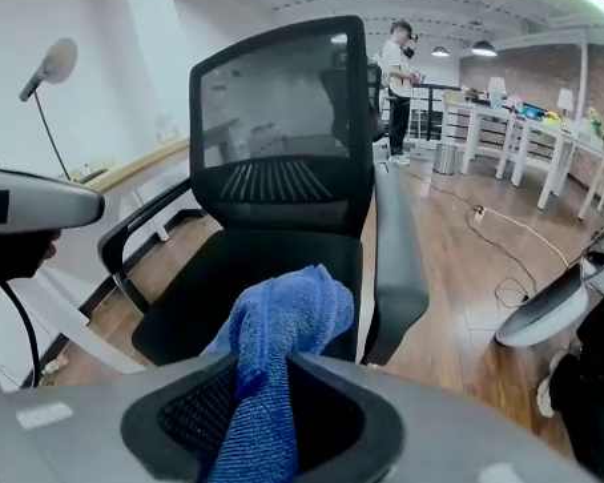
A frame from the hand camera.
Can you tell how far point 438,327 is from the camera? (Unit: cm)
74.9 centimeters.
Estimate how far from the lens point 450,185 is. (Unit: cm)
179.9 centimeters.
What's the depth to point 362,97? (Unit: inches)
14.0 inches.
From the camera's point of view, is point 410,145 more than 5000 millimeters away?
No.
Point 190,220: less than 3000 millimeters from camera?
Yes.
